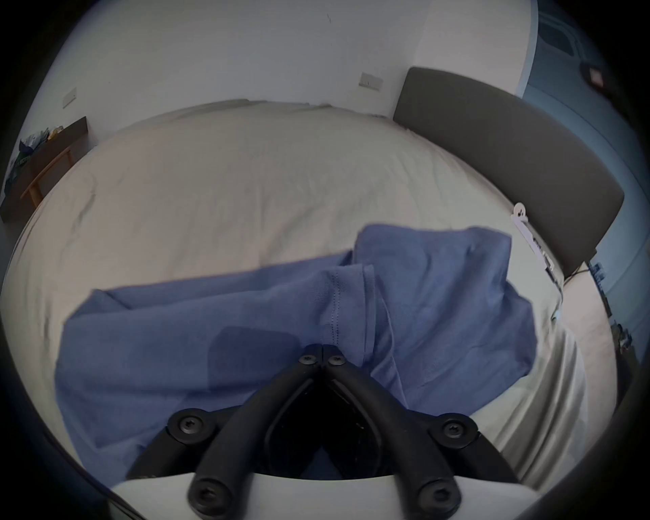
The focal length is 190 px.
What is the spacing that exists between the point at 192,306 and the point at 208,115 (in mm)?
853

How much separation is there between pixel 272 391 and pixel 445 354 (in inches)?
5.77

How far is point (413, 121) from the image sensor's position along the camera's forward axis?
99.0cm

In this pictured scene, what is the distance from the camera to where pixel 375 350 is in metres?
0.130

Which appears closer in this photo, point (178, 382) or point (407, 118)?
point (178, 382)

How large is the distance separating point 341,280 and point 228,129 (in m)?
0.547

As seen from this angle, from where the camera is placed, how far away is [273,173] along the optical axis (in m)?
0.274

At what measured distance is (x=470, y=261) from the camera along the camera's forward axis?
0.666 feet

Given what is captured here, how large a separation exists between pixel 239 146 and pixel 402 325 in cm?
42.9

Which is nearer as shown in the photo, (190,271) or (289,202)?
(190,271)

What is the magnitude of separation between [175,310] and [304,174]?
0.256 metres

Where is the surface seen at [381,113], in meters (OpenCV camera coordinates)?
(0.424, -1.121, 1.142)

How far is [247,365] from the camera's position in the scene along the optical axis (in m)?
0.109

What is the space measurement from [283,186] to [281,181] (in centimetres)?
1.5

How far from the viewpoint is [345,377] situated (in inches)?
2.91

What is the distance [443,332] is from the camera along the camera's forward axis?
14.5 cm

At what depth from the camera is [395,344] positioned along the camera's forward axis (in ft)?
0.449

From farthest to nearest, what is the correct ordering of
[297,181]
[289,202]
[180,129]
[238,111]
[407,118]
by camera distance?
[407,118] → [238,111] → [180,129] → [297,181] → [289,202]

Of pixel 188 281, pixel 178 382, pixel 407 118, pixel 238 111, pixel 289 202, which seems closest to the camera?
pixel 178 382

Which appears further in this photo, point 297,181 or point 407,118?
point 407,118

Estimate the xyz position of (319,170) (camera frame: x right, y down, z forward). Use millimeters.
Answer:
(-10, -153, 303)

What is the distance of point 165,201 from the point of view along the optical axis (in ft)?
0.649

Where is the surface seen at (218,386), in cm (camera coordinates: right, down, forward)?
(-7.1, 8.4, 9.8)
